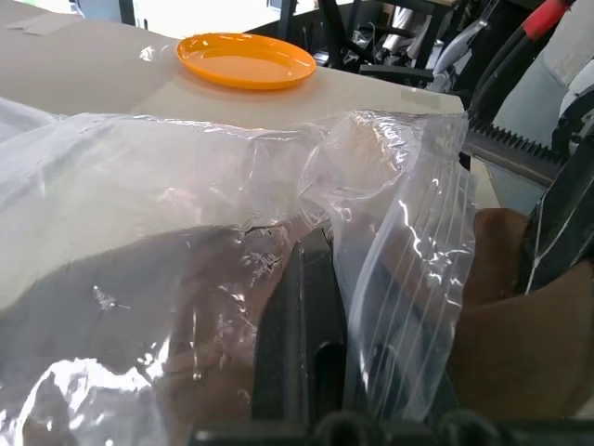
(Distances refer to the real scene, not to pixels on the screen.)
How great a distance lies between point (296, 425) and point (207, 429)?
12 millimetres

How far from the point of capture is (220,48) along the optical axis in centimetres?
54.7

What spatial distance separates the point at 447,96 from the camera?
0.57 metres

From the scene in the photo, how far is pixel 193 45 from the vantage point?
0.53 m

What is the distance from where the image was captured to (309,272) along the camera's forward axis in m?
0.07

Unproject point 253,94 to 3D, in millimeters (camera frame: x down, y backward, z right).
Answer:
(-166, -461, -56)

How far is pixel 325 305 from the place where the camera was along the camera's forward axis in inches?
2.57

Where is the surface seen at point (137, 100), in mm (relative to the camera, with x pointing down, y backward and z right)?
(-137, -398, -177)

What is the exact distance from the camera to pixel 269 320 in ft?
0.22

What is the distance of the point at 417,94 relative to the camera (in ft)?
1.86

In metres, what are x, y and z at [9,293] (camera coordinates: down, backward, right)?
(0.025, -0.133, -0.107)

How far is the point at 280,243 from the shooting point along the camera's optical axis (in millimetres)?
113

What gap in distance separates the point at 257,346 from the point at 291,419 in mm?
13

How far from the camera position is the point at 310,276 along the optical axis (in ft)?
0.23
